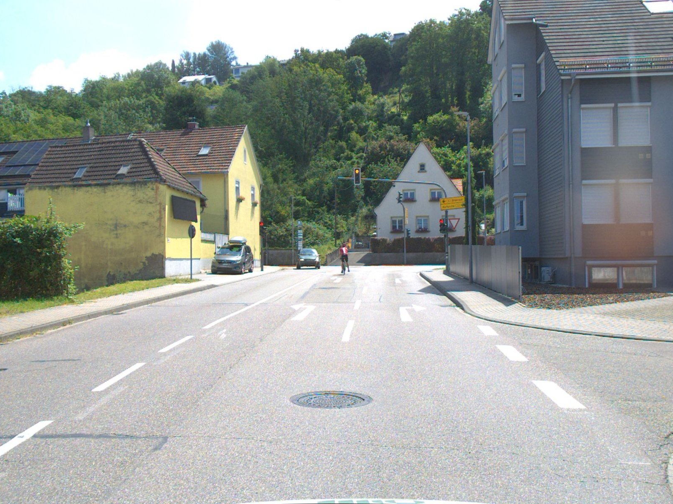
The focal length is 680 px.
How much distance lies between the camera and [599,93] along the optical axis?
24.4 m

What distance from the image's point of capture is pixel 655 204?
24243 mm

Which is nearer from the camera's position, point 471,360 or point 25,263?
point 471,360

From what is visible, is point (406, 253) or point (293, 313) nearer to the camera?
point (293, 313)

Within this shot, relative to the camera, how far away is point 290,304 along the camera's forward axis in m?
19.0

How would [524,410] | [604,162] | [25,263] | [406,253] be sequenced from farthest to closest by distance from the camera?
1. [406,253]
2. [604,162]
3. [25,263]
4. [524,410]

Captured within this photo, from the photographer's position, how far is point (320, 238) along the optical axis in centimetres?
7210

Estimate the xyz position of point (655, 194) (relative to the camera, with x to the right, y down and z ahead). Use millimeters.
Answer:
(11384, -1965, 24264)

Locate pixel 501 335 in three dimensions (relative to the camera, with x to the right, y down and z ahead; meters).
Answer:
(2.98, 1.43, 12.26)

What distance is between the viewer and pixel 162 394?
24.1 ft

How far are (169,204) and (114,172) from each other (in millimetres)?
3962

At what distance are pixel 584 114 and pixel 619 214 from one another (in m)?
3.64

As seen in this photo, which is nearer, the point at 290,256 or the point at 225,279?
the point at 225,279

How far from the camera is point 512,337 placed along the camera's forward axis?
11.9 m

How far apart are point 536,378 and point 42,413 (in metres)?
5.51

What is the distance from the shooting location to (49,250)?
1831 cm

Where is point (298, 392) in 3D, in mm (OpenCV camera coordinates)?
(-408, 1443, 7349)

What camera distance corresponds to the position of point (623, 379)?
26.8ft

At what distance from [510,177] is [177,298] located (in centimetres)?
1509

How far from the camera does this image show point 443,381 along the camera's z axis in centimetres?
793

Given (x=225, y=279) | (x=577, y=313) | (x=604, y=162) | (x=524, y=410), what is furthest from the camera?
(x=225, y=279)

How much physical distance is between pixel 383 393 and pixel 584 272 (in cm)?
1921

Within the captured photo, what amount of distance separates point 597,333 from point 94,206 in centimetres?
2827
